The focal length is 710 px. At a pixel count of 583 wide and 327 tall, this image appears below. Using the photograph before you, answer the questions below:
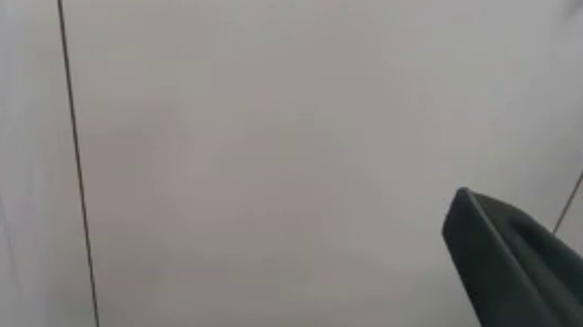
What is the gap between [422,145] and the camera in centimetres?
69.4

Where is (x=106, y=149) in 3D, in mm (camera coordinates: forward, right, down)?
(639, -171, -14)

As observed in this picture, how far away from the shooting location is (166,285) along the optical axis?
75.5 centimetres

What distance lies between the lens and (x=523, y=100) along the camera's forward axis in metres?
0.682

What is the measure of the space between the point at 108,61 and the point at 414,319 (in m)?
0.477

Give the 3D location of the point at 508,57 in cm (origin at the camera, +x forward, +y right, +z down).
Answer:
(65.2, 17.5, -8.6)

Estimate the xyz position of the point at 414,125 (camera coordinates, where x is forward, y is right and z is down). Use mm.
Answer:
(679, 106, -32)

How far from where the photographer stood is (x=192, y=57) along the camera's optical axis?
601 millimetres

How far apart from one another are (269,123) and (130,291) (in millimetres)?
253

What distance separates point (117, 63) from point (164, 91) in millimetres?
50

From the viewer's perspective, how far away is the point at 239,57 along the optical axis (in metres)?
0.609

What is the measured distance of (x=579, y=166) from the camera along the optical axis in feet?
2.434

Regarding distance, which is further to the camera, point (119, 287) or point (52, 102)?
point (119, 287)

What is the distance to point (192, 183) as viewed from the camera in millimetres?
679

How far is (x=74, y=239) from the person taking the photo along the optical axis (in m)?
0.689

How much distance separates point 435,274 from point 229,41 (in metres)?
0.366

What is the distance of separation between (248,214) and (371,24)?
21.8 centimetres

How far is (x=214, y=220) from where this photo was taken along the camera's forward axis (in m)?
0.711

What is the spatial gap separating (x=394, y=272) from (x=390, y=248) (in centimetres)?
3.8
